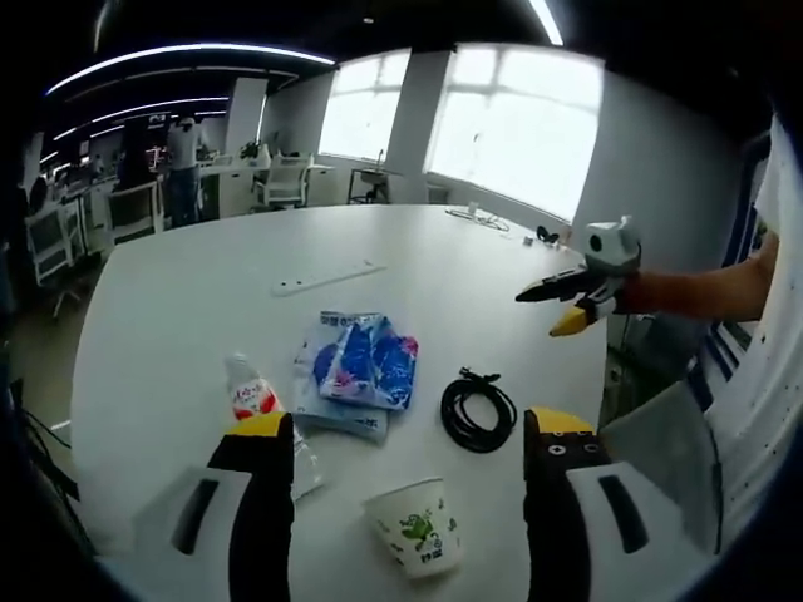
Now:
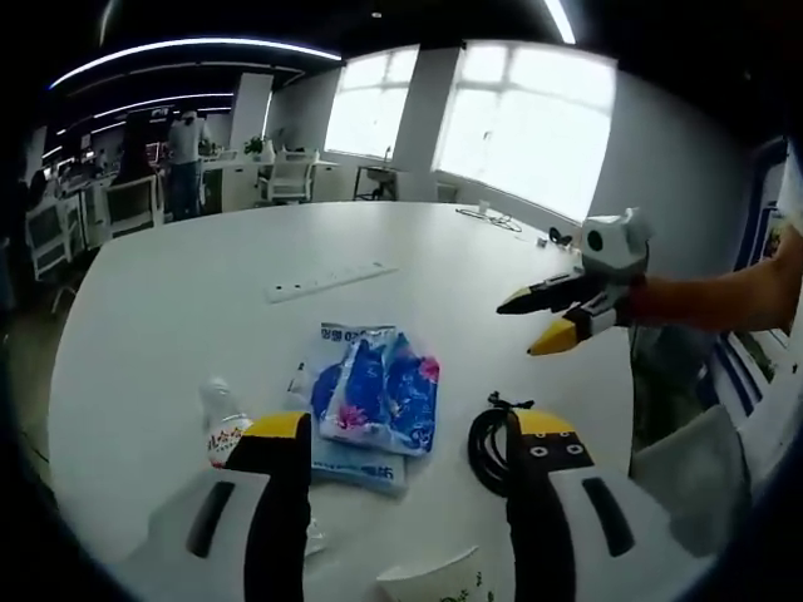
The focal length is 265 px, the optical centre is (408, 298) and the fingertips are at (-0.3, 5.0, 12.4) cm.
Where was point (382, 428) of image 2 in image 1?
[368, 385]
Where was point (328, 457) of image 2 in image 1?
[325, 412]
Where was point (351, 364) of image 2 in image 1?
[346, 342]
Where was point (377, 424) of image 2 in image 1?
[364, 381]
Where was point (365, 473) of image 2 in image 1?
[355, 422]
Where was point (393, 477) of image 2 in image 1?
[377, 426]
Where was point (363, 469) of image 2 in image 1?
[354, 420]
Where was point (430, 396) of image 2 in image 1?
[410, 367]
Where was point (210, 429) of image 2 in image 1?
[233, 389]
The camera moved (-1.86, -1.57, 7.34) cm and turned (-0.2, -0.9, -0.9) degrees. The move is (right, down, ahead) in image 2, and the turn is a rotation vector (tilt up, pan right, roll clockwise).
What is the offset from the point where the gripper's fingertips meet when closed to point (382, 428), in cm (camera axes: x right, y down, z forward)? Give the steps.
Same point in image 1: (368, 385)
Lens distortion: too large to triangulate
Depth by eye ≈ 19.9 cm
Right of the camera ≈ -2.2 cm
Down from the camera ≈ 10.8 cm
From the fingertips = (right, down, depth) - fingertips = (-2.2, 10.8, 19.9) - (-0.3, 5.0, 12.4) = (-1.9, 5.8, 7.5) cm
Between the fingers? no
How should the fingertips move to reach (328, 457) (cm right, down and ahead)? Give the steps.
Same point in image 1: (325, 412)
Lens distortion: too large to triangulate
Depth by eye ≈ 19.2 cm
Right of the camera ≈ -7.0 cm
Down from the camera ≈ 13.8 cm
From the fingertips = (right, down, depth) - fingertips = (-7.0, 13.8, 19.2) - (-0.3, 5.0, 12.4) = (-6.7, 8.8, 6.8) cm
Between the fingers? no
